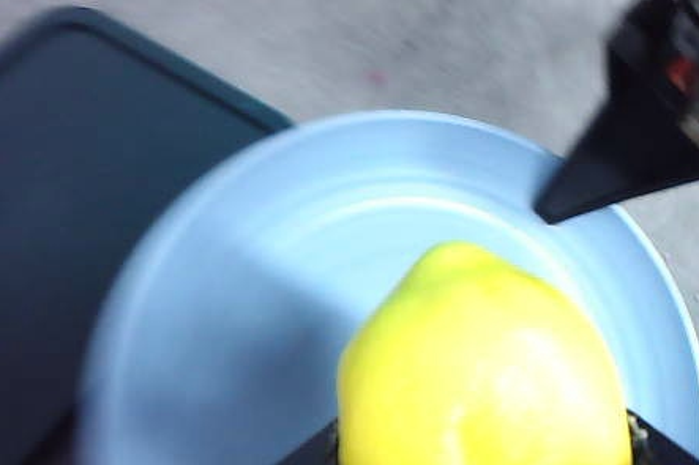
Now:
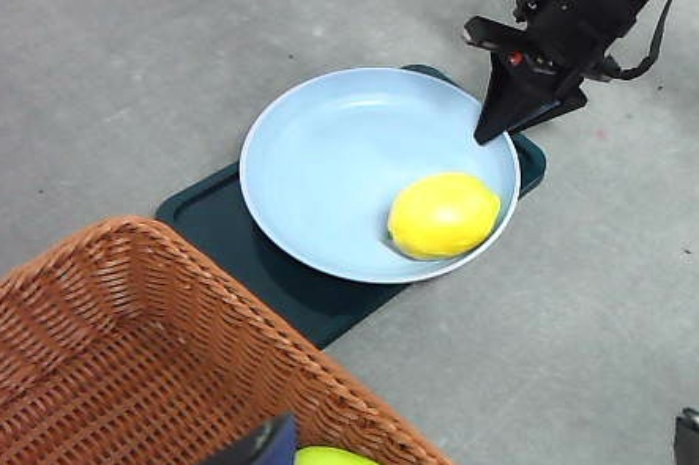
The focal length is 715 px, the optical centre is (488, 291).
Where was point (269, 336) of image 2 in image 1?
out of view
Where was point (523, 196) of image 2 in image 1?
hidden
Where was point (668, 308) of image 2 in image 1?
hidden
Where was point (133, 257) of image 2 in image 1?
out of view
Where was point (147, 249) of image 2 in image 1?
out of view
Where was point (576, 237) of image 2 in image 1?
hidden
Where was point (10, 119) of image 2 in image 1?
out of view
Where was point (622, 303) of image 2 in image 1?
hidden
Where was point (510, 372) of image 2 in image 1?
out of view
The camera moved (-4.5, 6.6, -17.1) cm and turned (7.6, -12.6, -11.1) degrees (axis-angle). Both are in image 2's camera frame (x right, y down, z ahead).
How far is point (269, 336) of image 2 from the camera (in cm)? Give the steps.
Match in image 1: out of view, so can't triangulate
Depth by eye ≈ 40.7 cm
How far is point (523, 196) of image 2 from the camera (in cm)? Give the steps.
Match in image 1: hidden, so can't triangulate
Depth by eye ≈ 57.1 cm
